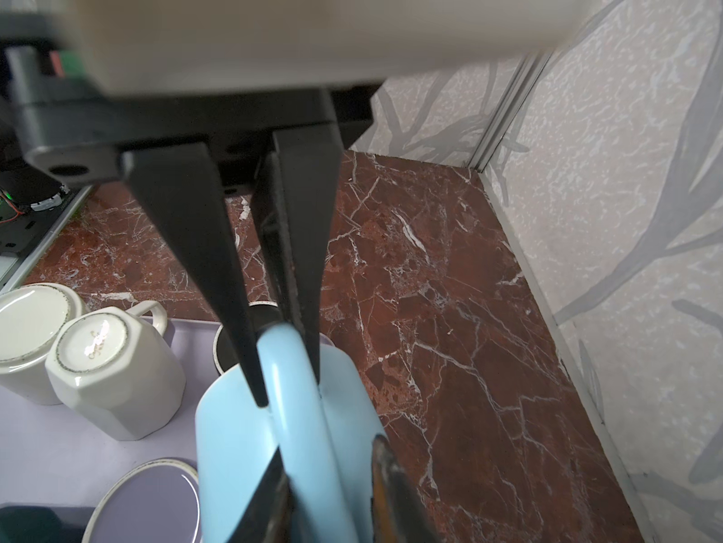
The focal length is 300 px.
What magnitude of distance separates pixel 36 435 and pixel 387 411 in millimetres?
343

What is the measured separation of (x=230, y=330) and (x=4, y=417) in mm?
357

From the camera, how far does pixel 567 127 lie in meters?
0.538

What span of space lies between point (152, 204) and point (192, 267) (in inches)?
0.66

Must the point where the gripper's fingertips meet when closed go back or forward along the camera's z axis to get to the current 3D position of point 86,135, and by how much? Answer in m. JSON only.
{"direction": "back", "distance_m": 0.035}

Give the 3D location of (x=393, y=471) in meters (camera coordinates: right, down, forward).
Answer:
(0.008, 0.046, 0.077)

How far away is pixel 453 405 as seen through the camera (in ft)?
1.224

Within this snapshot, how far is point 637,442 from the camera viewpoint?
395 millimetres

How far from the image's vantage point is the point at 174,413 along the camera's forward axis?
28.6 centimetres

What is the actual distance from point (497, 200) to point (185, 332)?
2.101 feet

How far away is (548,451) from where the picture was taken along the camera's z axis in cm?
36.9

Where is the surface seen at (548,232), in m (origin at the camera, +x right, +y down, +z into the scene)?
(0.314, -0.061, 0.555)

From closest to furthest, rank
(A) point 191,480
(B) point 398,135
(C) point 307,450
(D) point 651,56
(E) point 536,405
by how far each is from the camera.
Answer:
1. (C) point 307,450
2. (A) point 191,480
3. (E) point 536,405
4. (D) point 651,56
5. (B) point 398,135

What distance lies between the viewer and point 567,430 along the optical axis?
0.391 meters

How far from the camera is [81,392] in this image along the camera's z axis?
19.6 centimetres

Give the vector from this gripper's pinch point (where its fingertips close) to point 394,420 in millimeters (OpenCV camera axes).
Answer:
(44, 104, 251)

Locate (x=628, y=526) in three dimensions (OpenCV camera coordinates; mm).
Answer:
(273, 246, 342)

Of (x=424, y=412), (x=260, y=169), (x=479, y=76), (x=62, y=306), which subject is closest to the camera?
(x=260, y=169)

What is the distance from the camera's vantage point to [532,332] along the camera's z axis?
469mm

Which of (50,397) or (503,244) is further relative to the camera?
(503,244)

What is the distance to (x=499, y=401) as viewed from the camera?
39.2 centimetres

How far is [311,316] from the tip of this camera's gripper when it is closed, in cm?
3.8

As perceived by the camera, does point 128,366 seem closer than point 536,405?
Yes

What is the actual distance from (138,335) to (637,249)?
1.839 ft

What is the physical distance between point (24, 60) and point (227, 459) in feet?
0.356

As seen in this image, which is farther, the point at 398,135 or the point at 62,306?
the point at 398,135

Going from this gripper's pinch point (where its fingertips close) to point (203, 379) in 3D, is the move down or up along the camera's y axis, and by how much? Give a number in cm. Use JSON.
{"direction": "down", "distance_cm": 5.8}
